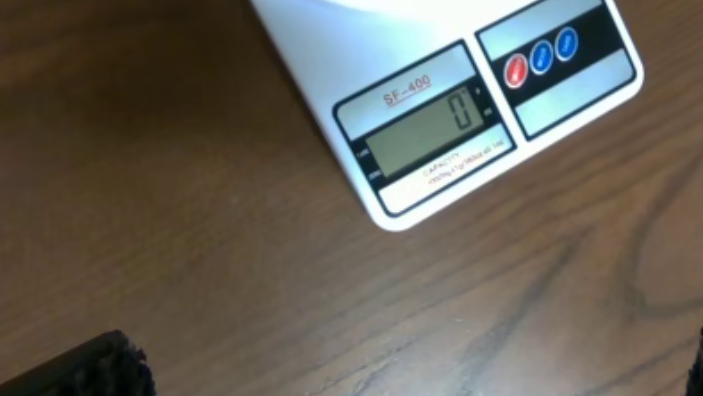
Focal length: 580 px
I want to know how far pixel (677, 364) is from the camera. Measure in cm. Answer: 27.5 cm
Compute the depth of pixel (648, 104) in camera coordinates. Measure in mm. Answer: 281 mm
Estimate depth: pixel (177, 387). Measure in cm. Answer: 25.8 cm
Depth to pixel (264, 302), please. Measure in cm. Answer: 26.2 cm
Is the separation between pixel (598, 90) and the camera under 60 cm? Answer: yes
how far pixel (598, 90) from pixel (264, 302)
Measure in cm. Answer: 18.2 cm
